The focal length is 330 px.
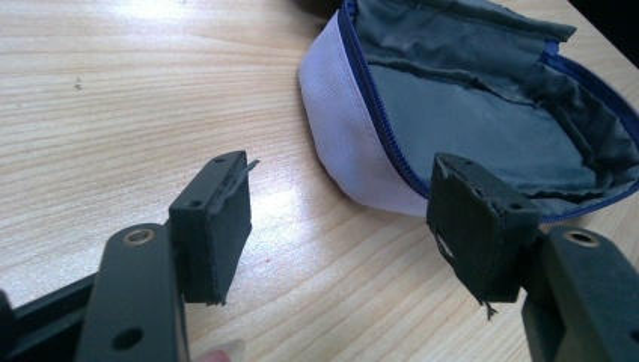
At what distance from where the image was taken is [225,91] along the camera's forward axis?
0.157 m

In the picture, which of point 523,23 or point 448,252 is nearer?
point 448,252

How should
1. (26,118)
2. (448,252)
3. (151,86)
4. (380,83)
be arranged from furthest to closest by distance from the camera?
(380,83) > (151,86) > (26,118) > (448,252)

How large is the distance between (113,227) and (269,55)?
11.8cm

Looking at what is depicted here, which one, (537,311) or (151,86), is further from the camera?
(151,86)

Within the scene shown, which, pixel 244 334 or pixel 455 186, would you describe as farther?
pixel 244 334

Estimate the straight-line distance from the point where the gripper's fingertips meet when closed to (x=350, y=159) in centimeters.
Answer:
3.0

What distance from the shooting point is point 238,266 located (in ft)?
0.394

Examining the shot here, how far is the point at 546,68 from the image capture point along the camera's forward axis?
0.243 metres

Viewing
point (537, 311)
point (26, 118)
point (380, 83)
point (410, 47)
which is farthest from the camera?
point (410, 47)

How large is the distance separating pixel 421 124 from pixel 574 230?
0.125m

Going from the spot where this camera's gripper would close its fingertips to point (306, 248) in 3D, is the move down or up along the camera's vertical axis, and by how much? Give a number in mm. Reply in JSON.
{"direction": "down", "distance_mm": 32}

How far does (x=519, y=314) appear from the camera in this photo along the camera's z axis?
0.157m

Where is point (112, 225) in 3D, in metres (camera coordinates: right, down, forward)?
(-0.071, 0.015, 0.111)

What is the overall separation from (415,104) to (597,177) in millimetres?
142

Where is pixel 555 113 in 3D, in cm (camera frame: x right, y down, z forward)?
(18.4, -5.3, 25.3)

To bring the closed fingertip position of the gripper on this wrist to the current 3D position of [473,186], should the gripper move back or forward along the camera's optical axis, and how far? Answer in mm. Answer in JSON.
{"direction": "back", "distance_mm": 26}

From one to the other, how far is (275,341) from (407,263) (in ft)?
0.224

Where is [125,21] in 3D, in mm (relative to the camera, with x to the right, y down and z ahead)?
(-93, -77, 156)

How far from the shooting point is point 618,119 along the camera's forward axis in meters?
0.226

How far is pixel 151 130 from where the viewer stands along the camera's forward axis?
0.438 ft

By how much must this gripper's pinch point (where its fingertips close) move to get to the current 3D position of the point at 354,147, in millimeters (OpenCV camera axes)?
(10, -9, 25)

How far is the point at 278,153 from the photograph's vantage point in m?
0.151

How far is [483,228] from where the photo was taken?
7.7 centimetres

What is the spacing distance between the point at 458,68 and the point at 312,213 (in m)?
0.162

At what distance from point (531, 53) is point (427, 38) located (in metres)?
0.086

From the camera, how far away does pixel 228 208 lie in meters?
0.081
